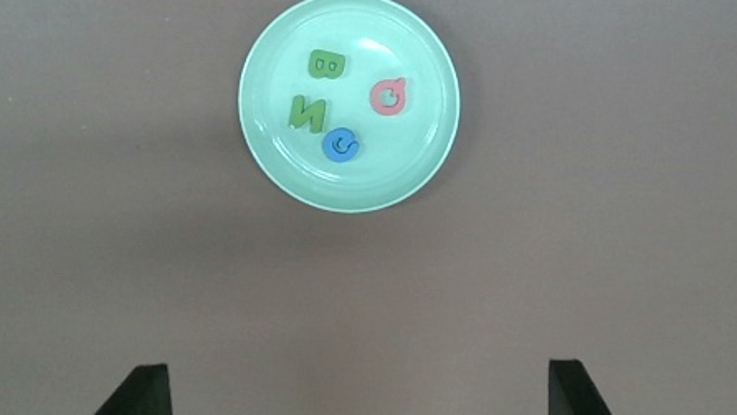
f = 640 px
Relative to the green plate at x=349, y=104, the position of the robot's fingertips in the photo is lower.
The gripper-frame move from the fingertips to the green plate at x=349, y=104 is 3.3 cm left, 4.2 cm up and 43.6 cm forward.
